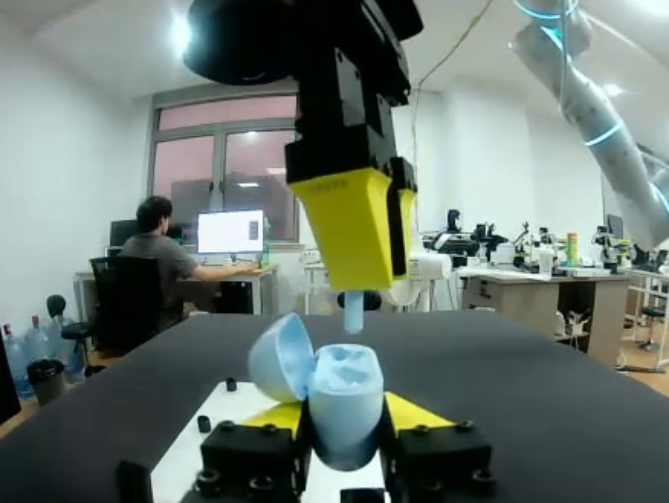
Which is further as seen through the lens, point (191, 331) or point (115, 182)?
point (115, 182)

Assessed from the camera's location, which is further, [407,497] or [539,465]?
[539,465]

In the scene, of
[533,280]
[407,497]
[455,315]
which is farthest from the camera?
[533,280]

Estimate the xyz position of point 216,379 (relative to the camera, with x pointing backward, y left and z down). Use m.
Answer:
(-0.335, 0.139, 0.147)

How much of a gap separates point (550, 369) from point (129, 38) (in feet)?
9.364

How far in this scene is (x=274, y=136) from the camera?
2989 mm

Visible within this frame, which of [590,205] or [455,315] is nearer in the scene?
[455,315]

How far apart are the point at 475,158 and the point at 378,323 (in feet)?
8.358

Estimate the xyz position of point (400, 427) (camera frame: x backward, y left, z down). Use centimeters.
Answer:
(-8.3, -1.9, 5.1)

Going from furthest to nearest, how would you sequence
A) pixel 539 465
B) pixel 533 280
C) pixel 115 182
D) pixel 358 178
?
pixel 115 182 → pixel 533 280 → pixel 539 465 → pixel 358 178

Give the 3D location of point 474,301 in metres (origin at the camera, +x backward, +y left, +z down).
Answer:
(-1.662, -0.780, 0.274)

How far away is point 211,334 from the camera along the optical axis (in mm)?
525

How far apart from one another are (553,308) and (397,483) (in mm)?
1693

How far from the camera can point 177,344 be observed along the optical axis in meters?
0.456

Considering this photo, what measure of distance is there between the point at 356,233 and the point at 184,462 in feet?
0.672

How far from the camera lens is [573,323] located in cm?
138.1

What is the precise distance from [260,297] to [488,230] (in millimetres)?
1569

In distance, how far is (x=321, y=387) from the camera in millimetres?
93

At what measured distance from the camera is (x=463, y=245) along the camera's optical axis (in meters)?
1.692

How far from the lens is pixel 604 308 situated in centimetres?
132.9

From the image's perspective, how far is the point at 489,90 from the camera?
8.523 feet

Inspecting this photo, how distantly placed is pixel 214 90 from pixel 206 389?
127.17 inches

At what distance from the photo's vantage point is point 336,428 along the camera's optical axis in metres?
0.091
